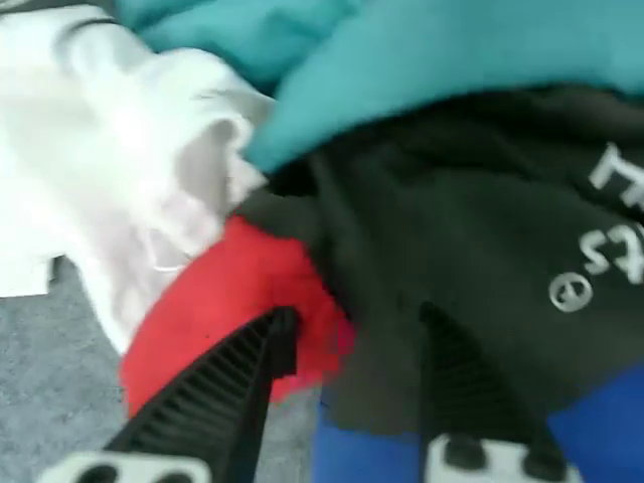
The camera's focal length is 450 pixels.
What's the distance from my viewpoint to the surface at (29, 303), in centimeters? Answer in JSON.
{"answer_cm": 21.9}

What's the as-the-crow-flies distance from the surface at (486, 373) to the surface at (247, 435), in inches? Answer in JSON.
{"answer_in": 2.0}

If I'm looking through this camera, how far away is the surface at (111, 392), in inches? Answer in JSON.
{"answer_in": 8.9}

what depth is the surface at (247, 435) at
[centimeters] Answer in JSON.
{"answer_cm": 9.2}

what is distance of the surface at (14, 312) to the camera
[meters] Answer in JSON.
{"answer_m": 0.220}

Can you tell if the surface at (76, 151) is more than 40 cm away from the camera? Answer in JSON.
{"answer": false}

